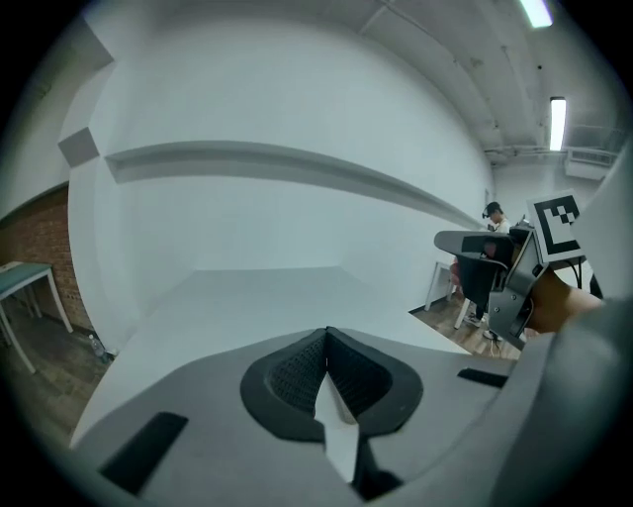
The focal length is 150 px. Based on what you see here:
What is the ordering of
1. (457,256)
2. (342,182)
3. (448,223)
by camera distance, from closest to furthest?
(457,256) → (342,182) → (448,223)

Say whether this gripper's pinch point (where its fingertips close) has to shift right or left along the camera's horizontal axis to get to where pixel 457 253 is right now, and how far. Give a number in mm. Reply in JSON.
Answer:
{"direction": "right", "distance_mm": 174}

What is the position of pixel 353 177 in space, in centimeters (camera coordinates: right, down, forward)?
(26.7, -61.5, 111.2)

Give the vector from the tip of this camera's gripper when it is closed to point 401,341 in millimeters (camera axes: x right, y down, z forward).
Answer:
(257, 232, 306)

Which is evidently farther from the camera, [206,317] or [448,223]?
[448,223]

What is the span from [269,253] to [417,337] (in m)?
0.941

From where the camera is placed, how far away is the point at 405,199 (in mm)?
1369

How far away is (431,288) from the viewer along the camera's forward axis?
1.951 meters

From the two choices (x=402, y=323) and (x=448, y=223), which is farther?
(x=448, y=223)

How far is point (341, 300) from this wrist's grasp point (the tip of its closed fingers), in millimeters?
602

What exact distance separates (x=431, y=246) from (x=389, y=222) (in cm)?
93.1

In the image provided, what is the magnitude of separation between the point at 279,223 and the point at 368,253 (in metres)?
0.815

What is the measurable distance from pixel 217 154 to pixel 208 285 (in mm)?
795

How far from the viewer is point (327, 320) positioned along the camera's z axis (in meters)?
0.527

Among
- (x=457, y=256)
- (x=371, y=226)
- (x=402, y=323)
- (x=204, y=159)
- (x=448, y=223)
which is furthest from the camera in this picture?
(x=448, y=223)

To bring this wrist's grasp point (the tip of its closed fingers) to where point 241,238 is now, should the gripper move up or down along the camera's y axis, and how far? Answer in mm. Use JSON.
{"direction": "up", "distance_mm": 158}

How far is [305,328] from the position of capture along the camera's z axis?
0.473 meters

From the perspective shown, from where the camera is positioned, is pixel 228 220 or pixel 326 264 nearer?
pixel 228 220

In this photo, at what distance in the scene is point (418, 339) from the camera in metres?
0.421

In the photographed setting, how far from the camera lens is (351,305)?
0.646 metres

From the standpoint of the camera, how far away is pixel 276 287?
0.754 metres

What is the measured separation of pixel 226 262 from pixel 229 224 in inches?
10.16

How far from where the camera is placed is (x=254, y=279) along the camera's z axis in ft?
2.677

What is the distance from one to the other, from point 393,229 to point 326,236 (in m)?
0.722

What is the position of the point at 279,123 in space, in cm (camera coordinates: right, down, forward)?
(-23.8, -76.3, 69.2)

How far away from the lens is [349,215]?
1.168 meters

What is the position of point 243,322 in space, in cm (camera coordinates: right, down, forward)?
(-26.7, 23.8, 46.3)
